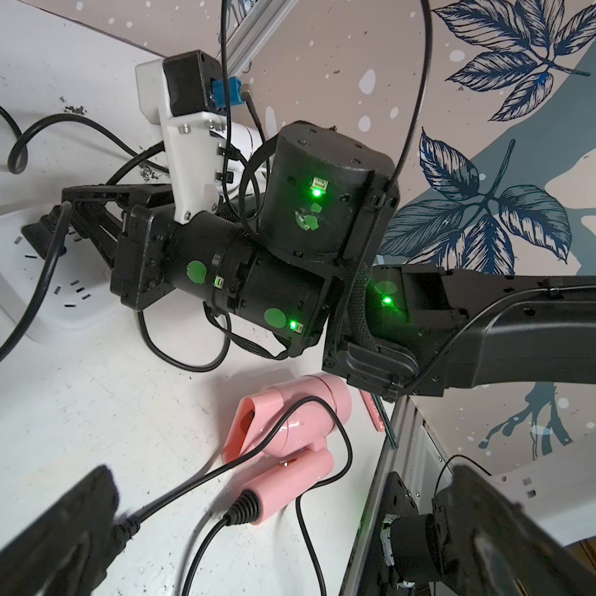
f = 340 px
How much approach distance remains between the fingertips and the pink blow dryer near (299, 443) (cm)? 17.4
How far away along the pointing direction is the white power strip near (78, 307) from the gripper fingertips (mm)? 155
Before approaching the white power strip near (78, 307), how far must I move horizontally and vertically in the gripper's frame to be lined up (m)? 0.149 left, 0.034 down
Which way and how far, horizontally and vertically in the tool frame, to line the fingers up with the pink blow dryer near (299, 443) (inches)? 0.8 right, 7.6 down
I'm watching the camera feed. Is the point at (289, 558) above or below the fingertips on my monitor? below
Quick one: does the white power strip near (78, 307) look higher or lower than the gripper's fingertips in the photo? higher
